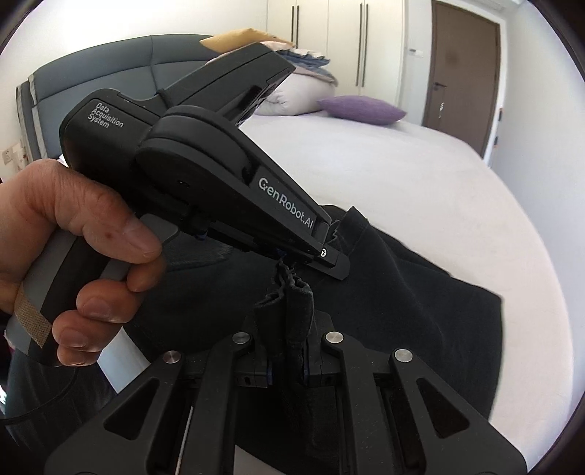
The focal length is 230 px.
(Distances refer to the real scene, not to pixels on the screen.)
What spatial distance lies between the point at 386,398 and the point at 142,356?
0.17m

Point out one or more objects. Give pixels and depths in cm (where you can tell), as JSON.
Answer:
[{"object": "grey headboard", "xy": [110, 73]}, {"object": "pants", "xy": [421, 292], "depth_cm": 16.6}, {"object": "brown door", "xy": [464, 66]}, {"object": "purple pillow", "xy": [362, 106], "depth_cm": 87.8}, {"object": "folded duvet", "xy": [293, 91], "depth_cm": 86.8}]

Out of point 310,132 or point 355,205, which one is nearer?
point 355,205

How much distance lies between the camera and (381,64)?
5.204 feet

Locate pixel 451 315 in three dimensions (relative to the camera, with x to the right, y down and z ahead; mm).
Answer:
(130, 64, 139)

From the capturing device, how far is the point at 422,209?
31.8 centimetres

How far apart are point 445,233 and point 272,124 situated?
2.358ft

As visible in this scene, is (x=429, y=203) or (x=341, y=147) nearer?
(x=429, y=203)

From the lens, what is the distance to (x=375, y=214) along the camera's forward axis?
0.994ft

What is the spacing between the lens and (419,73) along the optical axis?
1.74m

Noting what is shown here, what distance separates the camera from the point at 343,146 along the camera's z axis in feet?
1.86

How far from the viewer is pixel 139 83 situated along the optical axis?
3.339ft

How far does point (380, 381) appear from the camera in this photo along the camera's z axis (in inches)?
2.59

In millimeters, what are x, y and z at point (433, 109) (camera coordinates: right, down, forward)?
(1643, -1442, 1903)

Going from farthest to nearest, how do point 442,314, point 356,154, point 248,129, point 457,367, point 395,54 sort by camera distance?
point 395,54 → point 248,129 → point 356,154 → point 442,314 → point 457,367

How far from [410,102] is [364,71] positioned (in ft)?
2.33

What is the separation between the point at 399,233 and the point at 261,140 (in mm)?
470

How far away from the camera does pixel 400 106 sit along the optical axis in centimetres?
190.8
